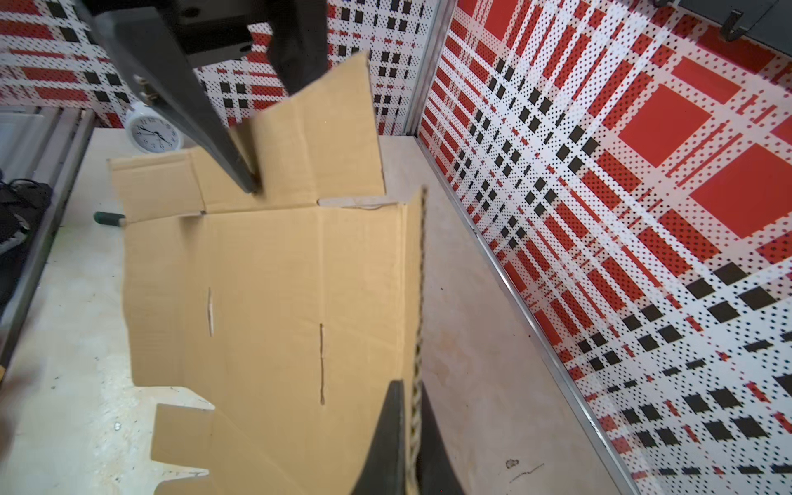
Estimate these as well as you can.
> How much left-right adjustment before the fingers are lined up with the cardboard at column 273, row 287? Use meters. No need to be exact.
Left 0.07 meters
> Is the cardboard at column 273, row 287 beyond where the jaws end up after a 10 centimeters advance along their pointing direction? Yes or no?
No
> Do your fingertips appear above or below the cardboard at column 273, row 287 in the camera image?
Below
